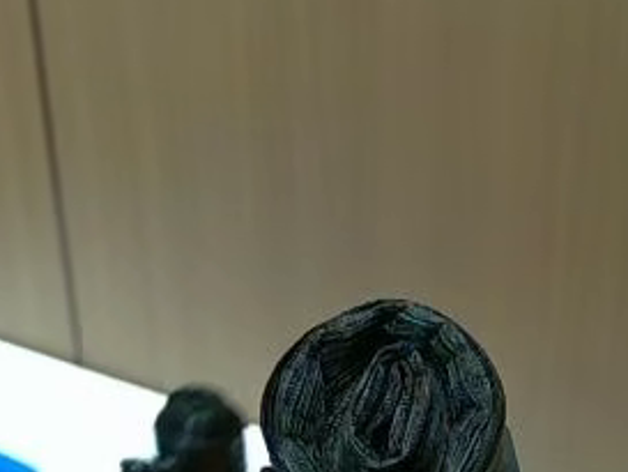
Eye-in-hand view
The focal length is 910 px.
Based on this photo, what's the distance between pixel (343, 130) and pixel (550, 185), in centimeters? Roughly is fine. 13 centimeters
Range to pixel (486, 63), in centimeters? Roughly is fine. 48 centimeters
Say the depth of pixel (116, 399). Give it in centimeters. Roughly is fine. 71 centimeters
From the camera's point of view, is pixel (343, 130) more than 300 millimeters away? Yep
